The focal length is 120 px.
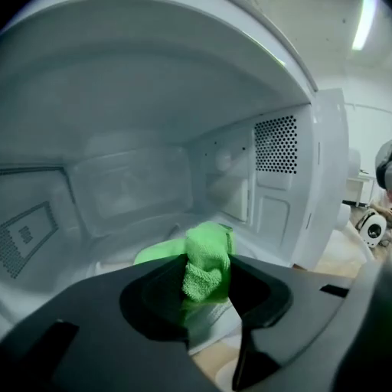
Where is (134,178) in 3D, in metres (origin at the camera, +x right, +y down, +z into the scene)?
(-0.139, -0.039, 0.245)

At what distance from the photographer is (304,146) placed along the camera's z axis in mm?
72

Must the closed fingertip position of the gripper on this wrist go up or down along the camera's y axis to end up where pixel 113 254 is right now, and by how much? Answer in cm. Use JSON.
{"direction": "down", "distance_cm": 5.1}

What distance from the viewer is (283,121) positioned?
8.1cm

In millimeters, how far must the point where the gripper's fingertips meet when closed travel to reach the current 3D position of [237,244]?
76

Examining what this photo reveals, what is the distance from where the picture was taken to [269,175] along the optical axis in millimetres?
113

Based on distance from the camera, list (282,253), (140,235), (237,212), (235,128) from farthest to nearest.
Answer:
(140,235) → (237,212) → (235,128) → (282,253)

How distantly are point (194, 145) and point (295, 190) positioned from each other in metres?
0.211

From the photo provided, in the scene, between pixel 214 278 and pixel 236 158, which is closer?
pixel 214 278

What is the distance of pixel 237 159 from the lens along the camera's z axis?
0.150 metres

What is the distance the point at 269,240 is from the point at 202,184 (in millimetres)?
170

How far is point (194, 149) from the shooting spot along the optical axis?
0.804 ft

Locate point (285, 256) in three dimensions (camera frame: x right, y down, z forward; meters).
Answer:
(0.108, 0.074, 0.108)

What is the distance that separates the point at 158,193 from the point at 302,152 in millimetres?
276

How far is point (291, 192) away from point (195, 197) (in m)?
0.222

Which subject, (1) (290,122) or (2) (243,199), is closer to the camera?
(1) (290,122)

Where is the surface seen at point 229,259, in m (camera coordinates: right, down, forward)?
(0.028, 0.053, 0.086)

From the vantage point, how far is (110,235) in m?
0.222

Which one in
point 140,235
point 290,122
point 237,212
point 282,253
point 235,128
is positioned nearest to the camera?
point 290,122

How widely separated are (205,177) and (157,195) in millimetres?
126

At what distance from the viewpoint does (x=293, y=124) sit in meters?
0.075

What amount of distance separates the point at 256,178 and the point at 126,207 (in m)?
0.269

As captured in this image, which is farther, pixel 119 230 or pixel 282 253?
pixel 119 230

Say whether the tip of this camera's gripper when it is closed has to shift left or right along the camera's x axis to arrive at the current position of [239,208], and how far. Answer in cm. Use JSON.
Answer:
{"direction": "right", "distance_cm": 5.1}

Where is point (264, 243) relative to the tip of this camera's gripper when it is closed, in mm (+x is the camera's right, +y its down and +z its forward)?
(78, 12, 27)

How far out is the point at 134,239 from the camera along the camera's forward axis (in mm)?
205

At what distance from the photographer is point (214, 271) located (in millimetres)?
80
